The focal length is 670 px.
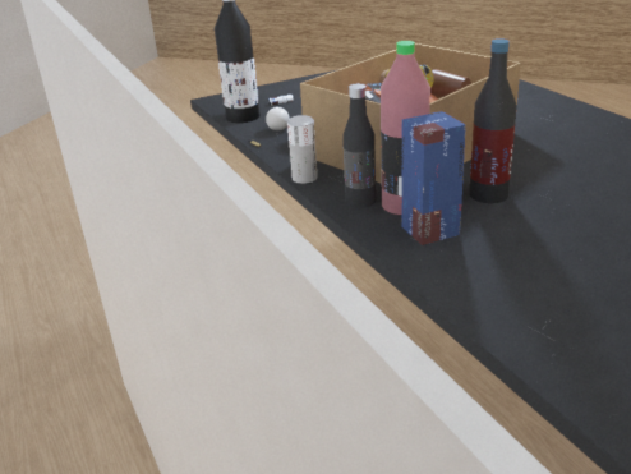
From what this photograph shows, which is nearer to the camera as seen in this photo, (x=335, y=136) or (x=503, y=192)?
(x=503, y=192)

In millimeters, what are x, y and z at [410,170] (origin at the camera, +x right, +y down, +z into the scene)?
(161, -112, 1120)

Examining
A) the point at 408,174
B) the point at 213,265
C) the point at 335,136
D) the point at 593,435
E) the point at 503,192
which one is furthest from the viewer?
the point at 335,136

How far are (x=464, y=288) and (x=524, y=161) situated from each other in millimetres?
505

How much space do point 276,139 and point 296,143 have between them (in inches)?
10.87

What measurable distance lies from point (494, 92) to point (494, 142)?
0.091 m

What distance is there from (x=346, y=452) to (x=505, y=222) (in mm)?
858

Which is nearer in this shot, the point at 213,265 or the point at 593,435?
the point at 213,265

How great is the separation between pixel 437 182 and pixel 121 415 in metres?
1.435

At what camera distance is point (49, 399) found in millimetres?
2189

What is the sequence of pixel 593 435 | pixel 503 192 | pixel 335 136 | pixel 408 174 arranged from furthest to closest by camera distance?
pixel 335 136 → pixel 503 192 → pixel 408 174 → pixel 593 435

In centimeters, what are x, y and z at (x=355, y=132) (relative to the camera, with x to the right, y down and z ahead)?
(7.3, -19.1, 121.0)

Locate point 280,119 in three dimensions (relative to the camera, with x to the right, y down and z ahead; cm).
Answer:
(-8.5, -28.5, 161.6)

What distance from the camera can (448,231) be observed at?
1.160 meters

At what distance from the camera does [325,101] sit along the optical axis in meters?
1.389

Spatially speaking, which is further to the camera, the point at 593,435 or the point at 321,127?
the point at 321,127

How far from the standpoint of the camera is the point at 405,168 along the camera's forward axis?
113.6 centimetres

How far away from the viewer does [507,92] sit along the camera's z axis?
117.1cm

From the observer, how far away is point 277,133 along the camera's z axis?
5.374 feet

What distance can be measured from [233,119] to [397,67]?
679mm

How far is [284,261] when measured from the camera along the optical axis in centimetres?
42.6

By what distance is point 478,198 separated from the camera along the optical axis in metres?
1.273

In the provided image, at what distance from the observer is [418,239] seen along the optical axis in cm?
115.7
